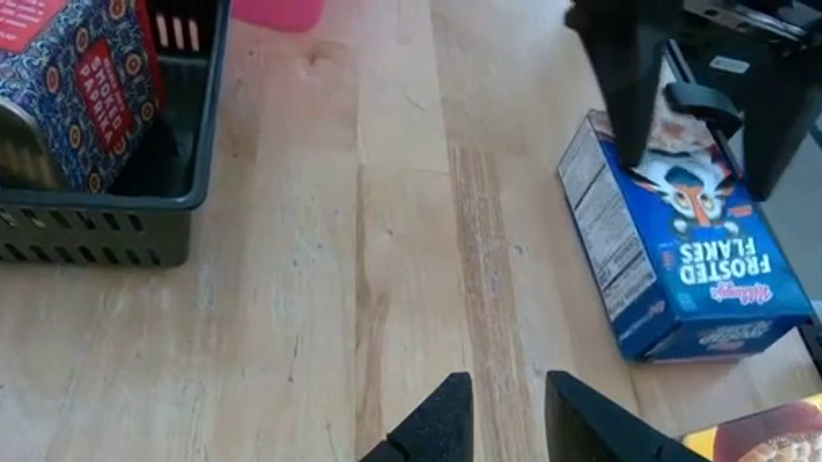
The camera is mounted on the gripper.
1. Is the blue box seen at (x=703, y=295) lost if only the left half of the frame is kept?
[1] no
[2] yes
[2]
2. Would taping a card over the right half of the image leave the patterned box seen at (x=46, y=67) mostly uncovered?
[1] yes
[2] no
[1]
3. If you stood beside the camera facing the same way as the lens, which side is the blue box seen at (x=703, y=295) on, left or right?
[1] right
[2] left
[1]
